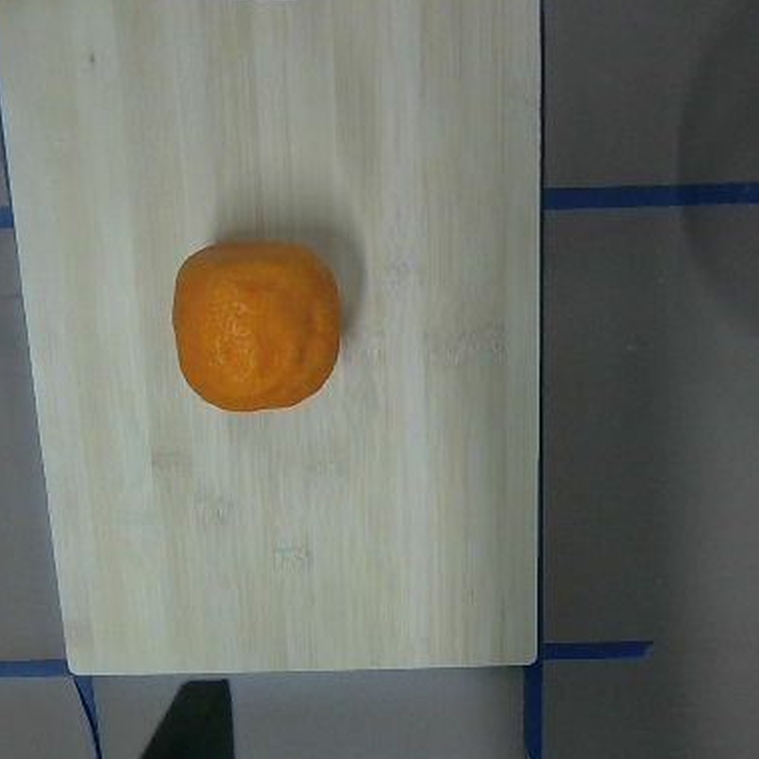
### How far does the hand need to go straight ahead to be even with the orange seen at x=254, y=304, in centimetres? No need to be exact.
About 22 cm.

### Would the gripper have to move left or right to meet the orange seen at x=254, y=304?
Left.

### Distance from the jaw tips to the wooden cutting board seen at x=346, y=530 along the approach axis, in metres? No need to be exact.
About 0.30 m.

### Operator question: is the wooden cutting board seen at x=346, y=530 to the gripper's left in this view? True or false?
True.

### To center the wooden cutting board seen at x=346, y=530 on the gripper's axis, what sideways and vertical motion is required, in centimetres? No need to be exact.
6 cm to the left and 6 cm down.

